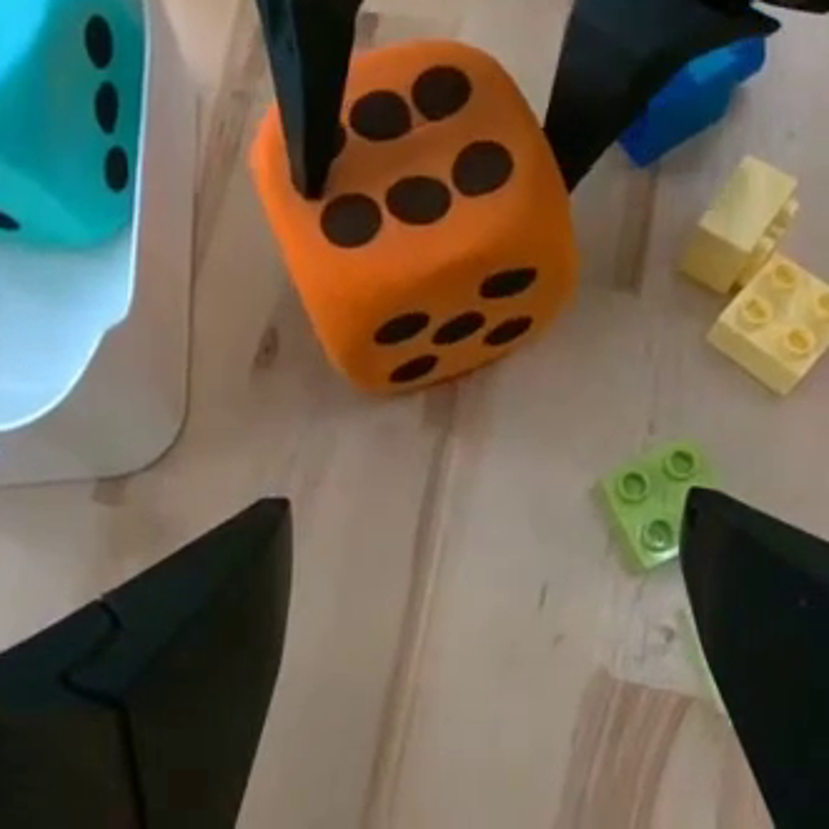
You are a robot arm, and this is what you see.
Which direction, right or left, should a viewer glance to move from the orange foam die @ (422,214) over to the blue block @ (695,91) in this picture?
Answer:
right
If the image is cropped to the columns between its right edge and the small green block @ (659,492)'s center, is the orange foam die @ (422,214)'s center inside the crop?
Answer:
no
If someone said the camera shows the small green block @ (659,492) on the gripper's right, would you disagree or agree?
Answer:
agree
